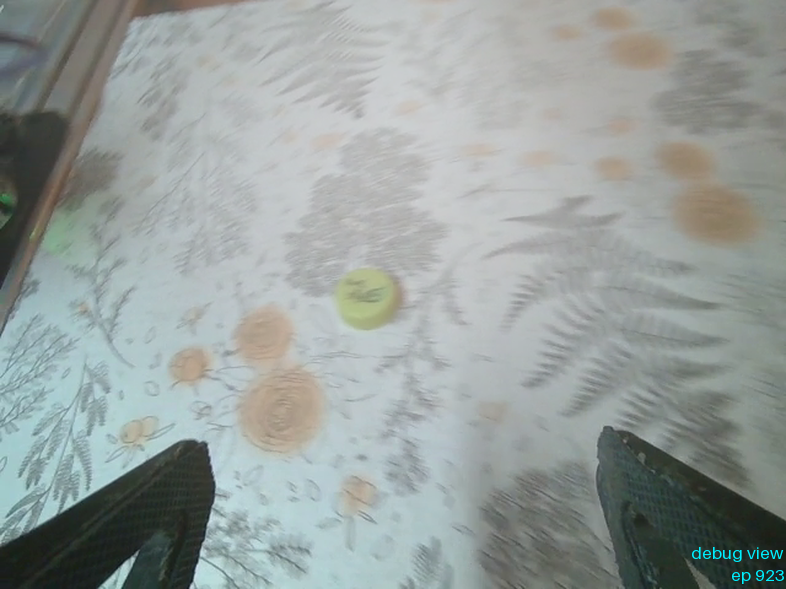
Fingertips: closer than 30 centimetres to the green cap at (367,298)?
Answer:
yes
